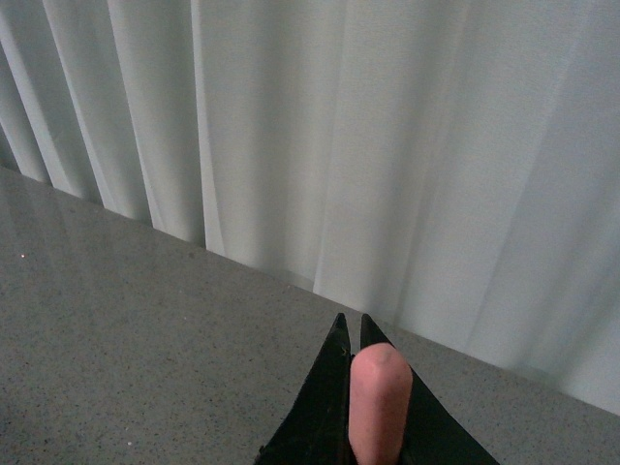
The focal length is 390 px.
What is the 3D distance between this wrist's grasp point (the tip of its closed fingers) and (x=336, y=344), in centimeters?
1.6

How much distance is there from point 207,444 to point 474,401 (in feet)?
0.950

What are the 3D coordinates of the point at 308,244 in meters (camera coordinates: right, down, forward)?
(-0.003, 0.010, 0.566)

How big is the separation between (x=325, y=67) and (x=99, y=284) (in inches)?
17.20

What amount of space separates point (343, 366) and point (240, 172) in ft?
1.566

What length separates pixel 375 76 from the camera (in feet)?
1.243

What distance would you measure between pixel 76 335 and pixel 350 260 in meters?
0.361

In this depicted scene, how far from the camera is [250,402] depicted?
1.360 ft

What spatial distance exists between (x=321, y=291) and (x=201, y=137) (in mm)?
272

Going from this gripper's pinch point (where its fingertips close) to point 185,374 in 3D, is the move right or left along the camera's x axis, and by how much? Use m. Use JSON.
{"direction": "left", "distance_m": 0.151}

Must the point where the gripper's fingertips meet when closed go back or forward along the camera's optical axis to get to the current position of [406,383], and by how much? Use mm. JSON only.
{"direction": "back", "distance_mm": 37}

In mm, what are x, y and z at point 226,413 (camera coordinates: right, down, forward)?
(-89, 185, 403)

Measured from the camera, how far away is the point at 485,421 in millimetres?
408

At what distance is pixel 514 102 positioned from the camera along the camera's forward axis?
32.8cm

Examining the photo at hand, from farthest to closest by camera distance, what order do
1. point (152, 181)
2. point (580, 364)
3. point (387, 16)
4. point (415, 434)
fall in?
point (152, 181), point (580, 364), point (387, 16), point (415, 434)

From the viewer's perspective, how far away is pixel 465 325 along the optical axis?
47.4cm

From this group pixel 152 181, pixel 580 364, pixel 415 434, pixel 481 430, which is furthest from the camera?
pixel 152 181

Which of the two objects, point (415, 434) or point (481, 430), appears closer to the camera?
point (415, 434)

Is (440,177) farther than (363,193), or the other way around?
(363,193)

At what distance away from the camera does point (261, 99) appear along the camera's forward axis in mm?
462

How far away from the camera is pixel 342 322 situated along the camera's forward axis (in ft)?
0.349

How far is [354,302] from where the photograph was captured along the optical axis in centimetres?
55.2

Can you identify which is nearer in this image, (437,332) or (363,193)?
(363,193)

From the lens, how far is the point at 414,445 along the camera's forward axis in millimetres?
59

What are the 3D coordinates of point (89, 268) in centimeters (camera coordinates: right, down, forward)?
(-34.1, 4.8, 59.0)

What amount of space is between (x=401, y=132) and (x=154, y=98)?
13.37 inches

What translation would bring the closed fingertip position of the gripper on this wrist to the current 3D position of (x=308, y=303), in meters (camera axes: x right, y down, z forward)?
(-0.011, 0.072, 0.452)
